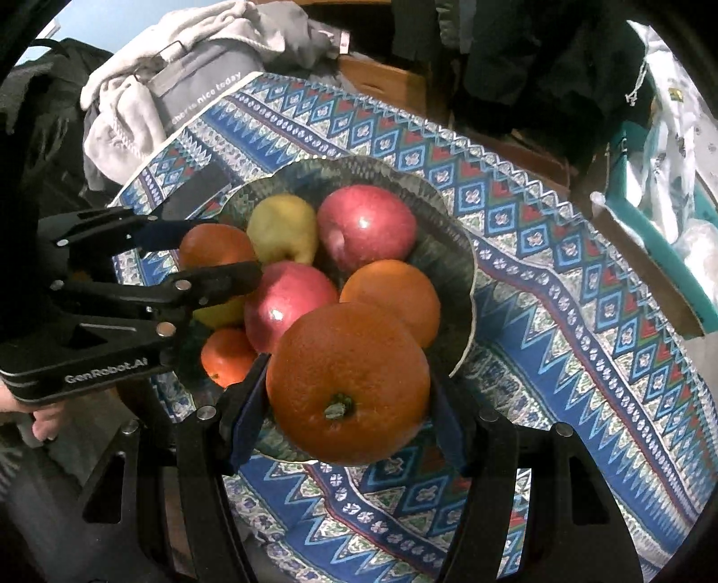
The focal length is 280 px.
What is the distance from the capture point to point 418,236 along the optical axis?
196 mm

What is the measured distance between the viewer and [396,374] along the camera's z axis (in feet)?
0.272

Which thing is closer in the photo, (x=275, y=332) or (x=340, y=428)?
(x=340, y=428)

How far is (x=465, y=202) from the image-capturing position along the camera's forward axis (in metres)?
0.231

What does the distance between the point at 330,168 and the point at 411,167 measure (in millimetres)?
83

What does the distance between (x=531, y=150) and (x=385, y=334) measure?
72.8 cm

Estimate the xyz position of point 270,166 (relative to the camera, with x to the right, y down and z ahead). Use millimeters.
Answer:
(-95, -154, 311)

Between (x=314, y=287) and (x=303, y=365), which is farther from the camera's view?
(x=314, y=287)

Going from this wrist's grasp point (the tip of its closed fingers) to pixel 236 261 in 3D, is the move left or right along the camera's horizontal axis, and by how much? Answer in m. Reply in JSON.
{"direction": "left", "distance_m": 0.060}

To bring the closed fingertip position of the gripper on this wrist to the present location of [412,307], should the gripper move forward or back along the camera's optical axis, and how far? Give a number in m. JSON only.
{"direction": "forward", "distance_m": 0.027}

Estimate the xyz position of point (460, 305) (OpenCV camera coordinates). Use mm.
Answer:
(68, 9, 159)

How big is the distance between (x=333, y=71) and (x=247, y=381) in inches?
36.41

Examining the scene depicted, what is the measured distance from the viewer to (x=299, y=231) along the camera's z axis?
8.01 inches

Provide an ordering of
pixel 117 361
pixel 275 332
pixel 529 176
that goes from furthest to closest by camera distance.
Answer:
pixel 529 176
pixel 275 332
pixel 117 361

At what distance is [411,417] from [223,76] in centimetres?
59.7

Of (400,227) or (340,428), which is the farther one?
(400,227)

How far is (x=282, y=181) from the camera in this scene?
0.245 meters

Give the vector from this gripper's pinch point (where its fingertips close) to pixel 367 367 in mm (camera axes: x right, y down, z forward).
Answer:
(5, -13, -47)

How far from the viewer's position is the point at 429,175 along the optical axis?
0.247m

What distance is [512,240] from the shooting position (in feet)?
0.675

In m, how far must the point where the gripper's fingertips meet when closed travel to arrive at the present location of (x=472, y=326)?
0.073

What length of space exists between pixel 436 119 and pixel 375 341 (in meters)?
0.801

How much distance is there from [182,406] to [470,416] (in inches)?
9.48

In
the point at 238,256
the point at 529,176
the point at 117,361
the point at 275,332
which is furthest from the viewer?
the point at 529,176

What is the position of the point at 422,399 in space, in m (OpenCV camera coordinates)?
(0.025, 0.037, 0.087)

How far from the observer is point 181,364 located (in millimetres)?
193

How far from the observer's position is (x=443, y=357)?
0.496ft
